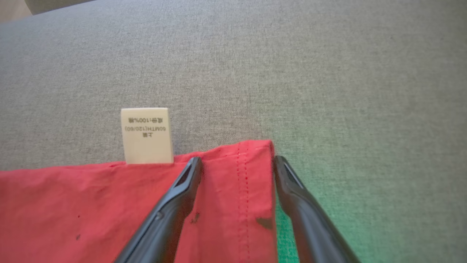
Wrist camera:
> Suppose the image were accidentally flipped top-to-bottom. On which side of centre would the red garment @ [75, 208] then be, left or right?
Left
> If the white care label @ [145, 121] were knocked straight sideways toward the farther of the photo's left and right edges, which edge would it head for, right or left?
Right
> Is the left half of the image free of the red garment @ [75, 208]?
No
